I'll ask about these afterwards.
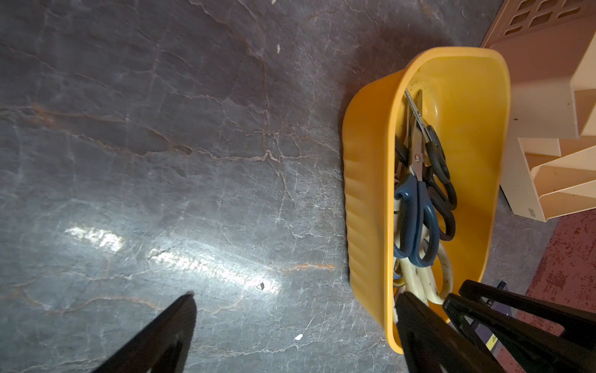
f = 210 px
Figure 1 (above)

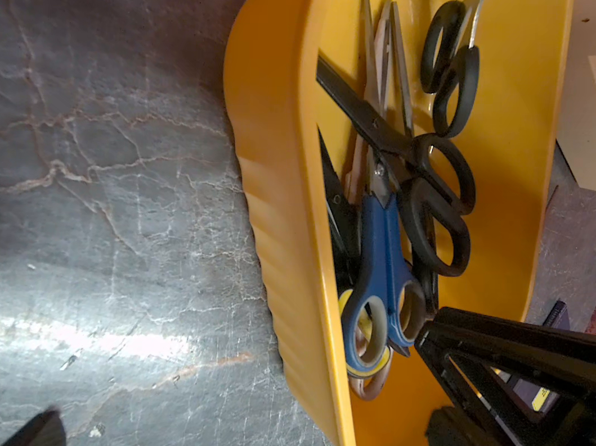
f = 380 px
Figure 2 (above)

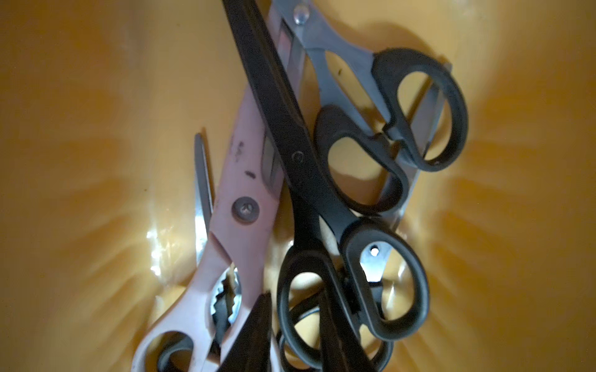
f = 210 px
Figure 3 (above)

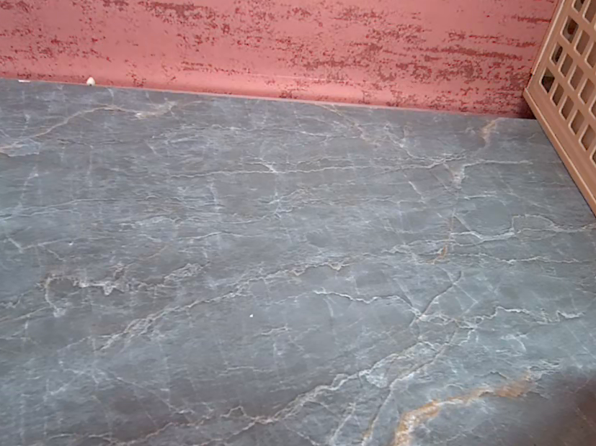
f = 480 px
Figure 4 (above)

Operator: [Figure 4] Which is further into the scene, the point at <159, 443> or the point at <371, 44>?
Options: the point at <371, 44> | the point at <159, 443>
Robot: the point at <371, 44>
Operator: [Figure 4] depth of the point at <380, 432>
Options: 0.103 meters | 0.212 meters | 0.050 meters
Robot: 0.212 meters
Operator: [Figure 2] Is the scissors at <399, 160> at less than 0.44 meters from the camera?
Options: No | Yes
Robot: Yes
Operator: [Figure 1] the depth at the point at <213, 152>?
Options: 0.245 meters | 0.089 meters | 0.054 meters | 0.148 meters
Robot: 0.148 meters
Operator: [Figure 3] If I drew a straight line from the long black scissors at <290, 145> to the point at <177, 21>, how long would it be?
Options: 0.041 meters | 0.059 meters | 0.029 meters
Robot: 0.059 meters
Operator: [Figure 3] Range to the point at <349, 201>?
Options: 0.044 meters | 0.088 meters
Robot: 0.088 meters
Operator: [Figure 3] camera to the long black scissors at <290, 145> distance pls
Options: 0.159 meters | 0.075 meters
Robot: 0.075 meters
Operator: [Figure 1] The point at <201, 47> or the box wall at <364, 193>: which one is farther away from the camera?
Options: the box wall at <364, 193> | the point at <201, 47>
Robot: the box wall at <364, 193>
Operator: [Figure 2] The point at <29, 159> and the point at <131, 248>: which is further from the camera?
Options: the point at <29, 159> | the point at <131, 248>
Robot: the point at <131, 248>
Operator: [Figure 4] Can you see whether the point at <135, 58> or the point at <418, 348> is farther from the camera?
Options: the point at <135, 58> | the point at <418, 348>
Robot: the point at <135, 58>
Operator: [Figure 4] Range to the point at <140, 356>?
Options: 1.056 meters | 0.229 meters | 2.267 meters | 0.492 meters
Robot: 0.229 meters
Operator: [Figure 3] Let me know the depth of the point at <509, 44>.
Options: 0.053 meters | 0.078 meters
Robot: 0.078 meters
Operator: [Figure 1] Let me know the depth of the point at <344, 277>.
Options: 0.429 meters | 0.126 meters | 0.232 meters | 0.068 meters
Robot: 0.232 meters
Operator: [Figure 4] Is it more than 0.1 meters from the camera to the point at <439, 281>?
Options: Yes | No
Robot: Yes
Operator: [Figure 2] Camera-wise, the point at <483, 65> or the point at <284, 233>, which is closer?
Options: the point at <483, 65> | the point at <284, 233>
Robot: the point at <284, 233>
